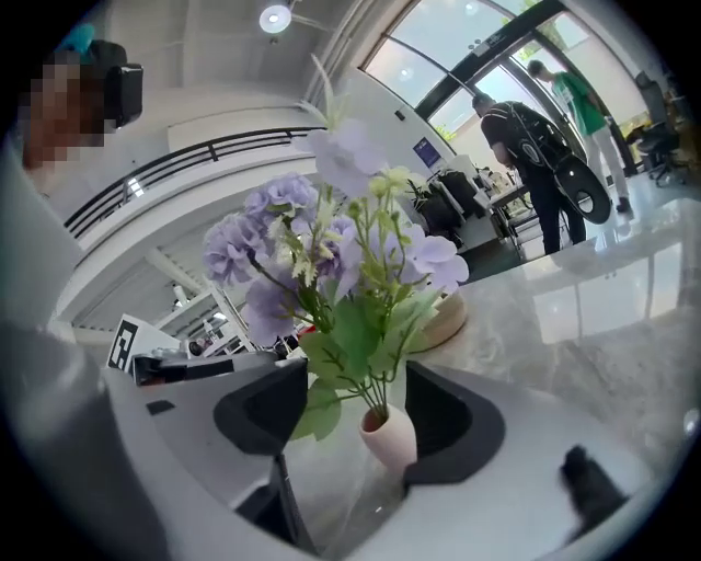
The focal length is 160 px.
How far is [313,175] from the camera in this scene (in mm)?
2006

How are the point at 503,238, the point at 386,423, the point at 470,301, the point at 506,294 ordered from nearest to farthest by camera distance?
the point at 386,423, the point at 506,294, the point at 470,301, the point at 503,238

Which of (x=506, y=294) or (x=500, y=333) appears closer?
(x=500, y=333)

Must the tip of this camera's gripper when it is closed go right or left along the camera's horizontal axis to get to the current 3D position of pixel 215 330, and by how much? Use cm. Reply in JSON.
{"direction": "left", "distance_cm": 121.3}

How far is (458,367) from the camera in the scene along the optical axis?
9.89 inches

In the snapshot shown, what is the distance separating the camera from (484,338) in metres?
0.265

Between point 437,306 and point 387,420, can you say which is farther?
point 437,306

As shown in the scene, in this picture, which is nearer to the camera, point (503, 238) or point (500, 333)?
point (500, 333)

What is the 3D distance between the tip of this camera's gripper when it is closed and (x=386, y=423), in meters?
0.082

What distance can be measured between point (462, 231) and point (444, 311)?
287.3cm

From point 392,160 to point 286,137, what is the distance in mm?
1956

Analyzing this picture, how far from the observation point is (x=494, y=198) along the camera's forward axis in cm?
145.8

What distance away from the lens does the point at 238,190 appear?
1.436 m

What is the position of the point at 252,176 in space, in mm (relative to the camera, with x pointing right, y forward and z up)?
(-1152, 1537, 1160)

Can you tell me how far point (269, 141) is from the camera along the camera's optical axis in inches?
80.56

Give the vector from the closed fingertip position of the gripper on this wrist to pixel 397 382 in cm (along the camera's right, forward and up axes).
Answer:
(10.1, 21.1, -17.3)

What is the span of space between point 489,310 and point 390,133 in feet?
11.473

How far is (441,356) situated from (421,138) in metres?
3.260

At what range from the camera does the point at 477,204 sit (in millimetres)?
2002

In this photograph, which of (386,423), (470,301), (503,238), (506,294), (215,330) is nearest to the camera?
(386,423)

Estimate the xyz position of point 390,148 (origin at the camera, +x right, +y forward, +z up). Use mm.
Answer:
(693, 2603, 2451)

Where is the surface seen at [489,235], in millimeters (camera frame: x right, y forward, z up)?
(2220, 2221, 715)

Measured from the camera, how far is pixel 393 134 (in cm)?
240.6

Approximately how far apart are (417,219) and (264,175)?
2514mm

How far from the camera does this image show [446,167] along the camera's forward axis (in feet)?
6.870

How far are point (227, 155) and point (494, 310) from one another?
312.0cm

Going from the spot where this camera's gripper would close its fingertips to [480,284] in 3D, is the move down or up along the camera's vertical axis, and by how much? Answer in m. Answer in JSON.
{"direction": "up", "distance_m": 0.035}
